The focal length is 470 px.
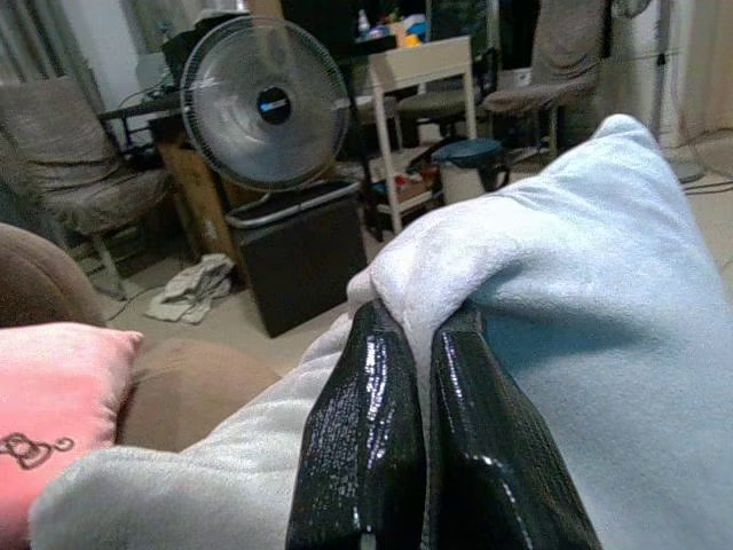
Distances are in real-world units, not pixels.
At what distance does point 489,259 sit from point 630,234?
0.075 meters

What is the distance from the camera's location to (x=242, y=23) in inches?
48.16

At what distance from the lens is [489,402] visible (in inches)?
2.57

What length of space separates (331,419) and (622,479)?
71 mm

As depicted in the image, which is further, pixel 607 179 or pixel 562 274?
pixel 607 179

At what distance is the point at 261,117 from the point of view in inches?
49.31

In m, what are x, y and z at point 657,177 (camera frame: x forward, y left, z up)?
(0.178, -0.111, 0.037)

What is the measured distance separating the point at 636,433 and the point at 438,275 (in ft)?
0.190

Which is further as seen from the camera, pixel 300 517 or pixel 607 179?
pixel 607 179

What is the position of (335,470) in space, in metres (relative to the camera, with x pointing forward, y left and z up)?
(0.060, 0.004, -0.025)

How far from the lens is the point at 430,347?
0.077 m

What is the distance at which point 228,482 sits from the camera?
0.083 m

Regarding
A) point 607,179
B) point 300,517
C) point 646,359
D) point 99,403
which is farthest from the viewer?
point 99,403

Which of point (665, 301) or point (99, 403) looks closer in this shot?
point (665, 301)

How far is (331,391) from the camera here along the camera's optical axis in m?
0.069

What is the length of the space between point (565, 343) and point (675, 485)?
1.41 inches

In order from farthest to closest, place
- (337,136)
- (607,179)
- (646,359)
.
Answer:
(337,136) > (607,179) > (646,359)

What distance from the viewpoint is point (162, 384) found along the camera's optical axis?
54.8 centimetres

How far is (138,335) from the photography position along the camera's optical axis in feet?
1.949

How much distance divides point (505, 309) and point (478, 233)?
0.060 ft

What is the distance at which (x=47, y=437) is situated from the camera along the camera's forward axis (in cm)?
36.8

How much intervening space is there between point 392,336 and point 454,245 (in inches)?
1.19

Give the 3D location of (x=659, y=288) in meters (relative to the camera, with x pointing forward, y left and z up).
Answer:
(0.120, -0.075, -0.004)
